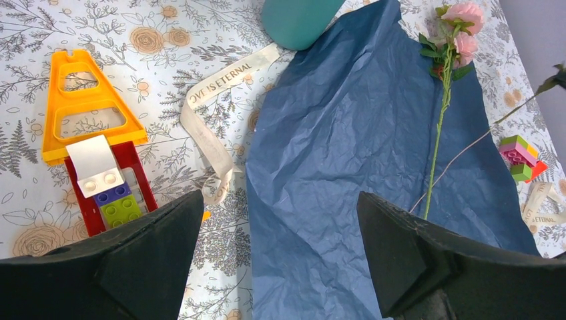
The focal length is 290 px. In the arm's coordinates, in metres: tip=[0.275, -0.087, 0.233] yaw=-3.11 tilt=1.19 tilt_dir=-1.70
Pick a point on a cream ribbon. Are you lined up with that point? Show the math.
Cream ribbon: pixel (227, 78)
Spot straight below the gripper: (214, 227)
Offset right in the image ≈ 0.001 m
Offset up in the image ≈ 0.201 m
Image right, in the arm's axes = (cos(yaw), sin(yaw)) = (cos(-3.11), sin(-3.11)) = (-1.000, -0.032)
Image up, in the arm's axes = (-sin(yaw), cos(yaw)) = (0.032, -1.000)
Move = offset right * image right + offset up * image up = 0.001 * (-1.000, -0.032) + 0.201 * (0.032, -1.000) = (0.005, -0.201) m
Goal = tip + move = (0.275, -0.087) + (0.005, -0.201) = (0.280, -0.288) m
Length of the move = sqrt(0.005^2 + (-0.201)^2) = 0.201 m
Lined up (within 0.02 m)? 0.201 >= 0.02, so no
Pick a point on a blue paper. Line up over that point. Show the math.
Blue paper: pixel (344, 138)
Spot straight below the gripper: (214, 227)
Offset right in the image ≈ 0.180 m
Offset up in the image ≈ 0.134 m
Image right, in the arm's axes = (cos(yaw), sin(yaw)) = (cos(-3.11), sin(-3.11)) = (-1.000, -0.032)
Image up, in the arm's axes = (-sin(yaw), cos(yaw)) = (0.032, -1.000)
Move = offset right * image right + offset up * image up = 0.180 * (-1.000, -0.032) + 0.134 * (0.032, -1.000) = (-0.176, -0.140) m
Goal = tip + move = (0.275, -0.087) + (-0.176, -0.140) = (0.099, -0.227) m
Length of the move = sqrt((-0.176)^2 + (-0.140)^2) = 0.225 m
Already lined up (within 0.02 m)? 0.225 >= 0.02, so no
